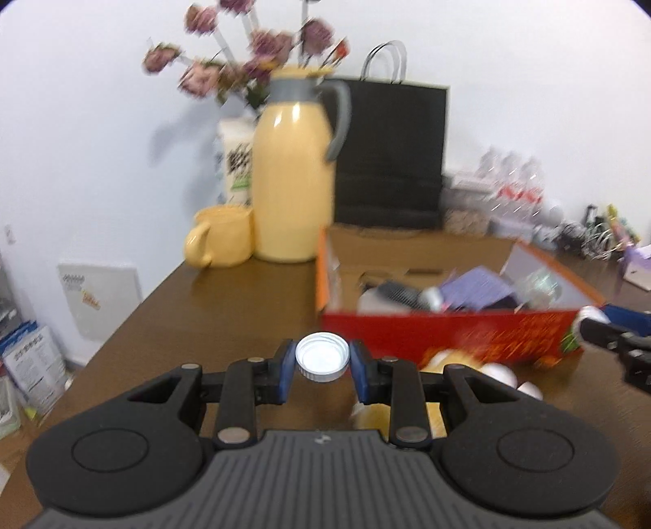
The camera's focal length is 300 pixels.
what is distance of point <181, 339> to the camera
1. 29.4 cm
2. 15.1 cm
1

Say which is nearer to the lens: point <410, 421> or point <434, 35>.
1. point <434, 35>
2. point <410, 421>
2

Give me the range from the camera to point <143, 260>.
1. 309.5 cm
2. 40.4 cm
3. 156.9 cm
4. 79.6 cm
4

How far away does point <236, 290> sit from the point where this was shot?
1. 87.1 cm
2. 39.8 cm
2

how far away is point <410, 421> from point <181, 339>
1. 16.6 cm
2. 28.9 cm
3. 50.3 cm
2

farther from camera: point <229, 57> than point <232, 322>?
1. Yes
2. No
1

